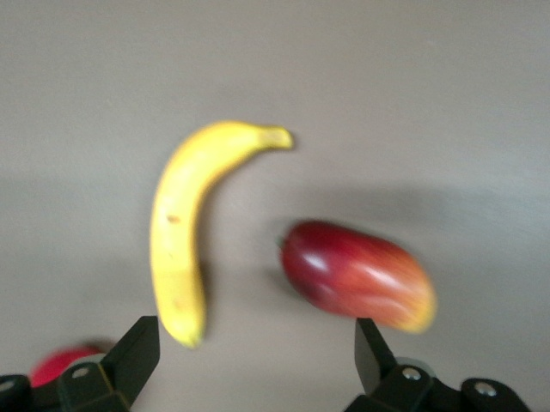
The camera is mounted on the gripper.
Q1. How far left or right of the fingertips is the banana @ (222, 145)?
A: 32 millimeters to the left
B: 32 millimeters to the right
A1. A

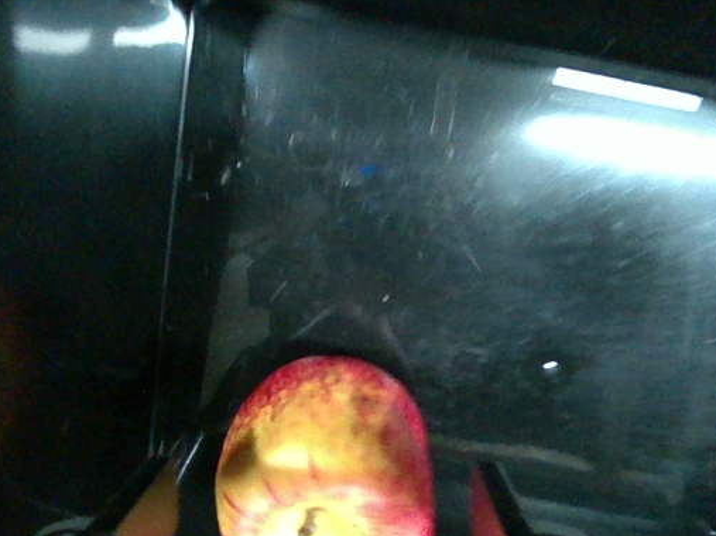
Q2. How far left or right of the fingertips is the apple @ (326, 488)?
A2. 2 millimeters to the right.

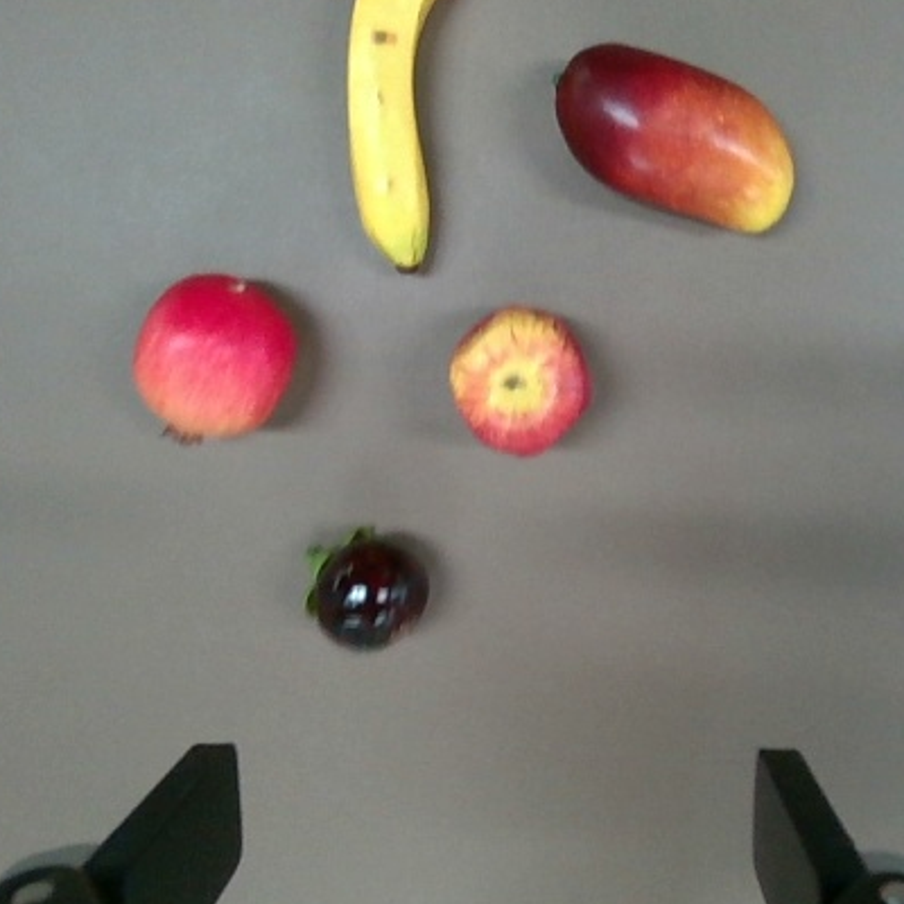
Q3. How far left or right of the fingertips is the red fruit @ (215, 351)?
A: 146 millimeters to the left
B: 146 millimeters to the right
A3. A

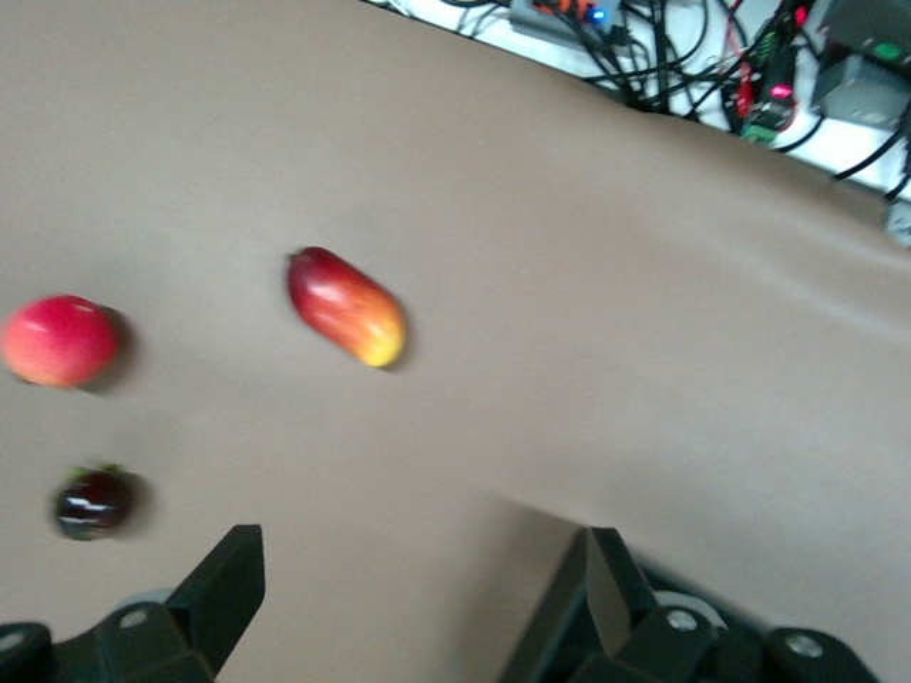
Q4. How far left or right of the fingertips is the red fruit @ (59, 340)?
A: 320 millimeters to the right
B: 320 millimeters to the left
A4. B

